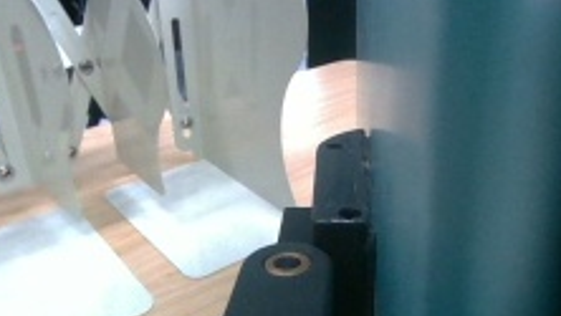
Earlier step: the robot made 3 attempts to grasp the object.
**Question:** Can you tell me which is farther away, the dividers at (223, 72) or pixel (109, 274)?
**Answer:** The dividers at (223, 72)

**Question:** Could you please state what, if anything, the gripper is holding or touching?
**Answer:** It is unclear whether the black gripper parts are touching the large teal object beside them on the right.

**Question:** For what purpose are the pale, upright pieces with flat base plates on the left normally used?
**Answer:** They are normally used to hold books or files upright and keep them organised.

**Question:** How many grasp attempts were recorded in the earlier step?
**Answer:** 3 attempts

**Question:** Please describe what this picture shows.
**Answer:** The picture shows pale, expandable metal dividers with flat base plates on a wood-grain surface, with black mechanical parts in the foreground and a large, blurred teal object on the right.

